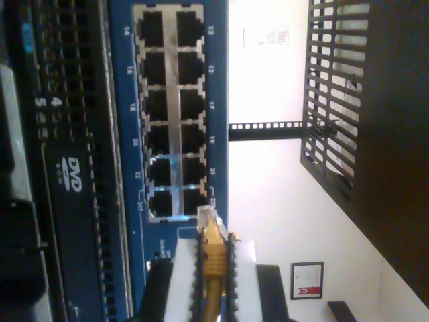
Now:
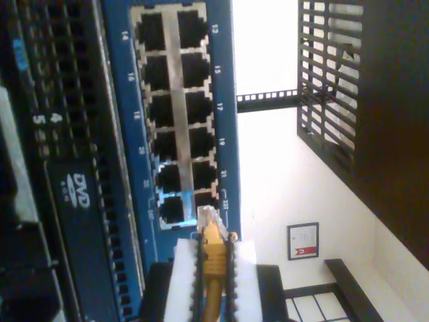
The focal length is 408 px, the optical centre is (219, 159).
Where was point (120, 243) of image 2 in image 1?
[108, 230]
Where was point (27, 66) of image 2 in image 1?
[34, 50]
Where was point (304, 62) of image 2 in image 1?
[310, 91]
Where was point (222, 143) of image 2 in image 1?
[212, 140]
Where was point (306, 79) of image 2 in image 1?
[312, 108]
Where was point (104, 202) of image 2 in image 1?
[95, 188]
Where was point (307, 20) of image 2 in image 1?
[315, 51]
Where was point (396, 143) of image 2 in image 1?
[393, 170]
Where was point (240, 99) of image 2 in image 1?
[247, 127]
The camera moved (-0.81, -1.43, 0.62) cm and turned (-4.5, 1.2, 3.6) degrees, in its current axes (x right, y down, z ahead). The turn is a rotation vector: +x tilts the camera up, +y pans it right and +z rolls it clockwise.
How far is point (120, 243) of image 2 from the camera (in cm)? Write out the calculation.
In image 1: (108, 230)
Lens distortion: small
Corrected for the turn = (108, 230) rotated by (4.5, -1.2, -3.6) degrees = (104, 205)
Shift in y = 205 − 243 = -38 px
Pixels from centre = 205 − 159 = 46 px
Depth = (focal length × move down − pixels from centre × move ahead) / shift = (408 × (-1.43) − 46 × 0.62) / (-38) = (-583.44 − 28.52) / (-38) = -611.96 / (-38) = 16.1 cm
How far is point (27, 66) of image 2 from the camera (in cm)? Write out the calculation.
In image 1: (34, 50)
Lens distortion: small
Corrected for the turn = (34, 50) rotated by (4.5, -1.2, -3.6) degrees = (11, 26)
Shift in y = 26 − 66 = -40 px
Pixels from centre = 26 − 159 = -133 px
Depth = (focal length × move down − pixels from centre × move ahead) / shift = (408 × (-1.43) − (-133) × 0.62) / (-40) = (-583.44 − (-82.46)) / (-40) = -500.98 / (-40) = 12.5 cm
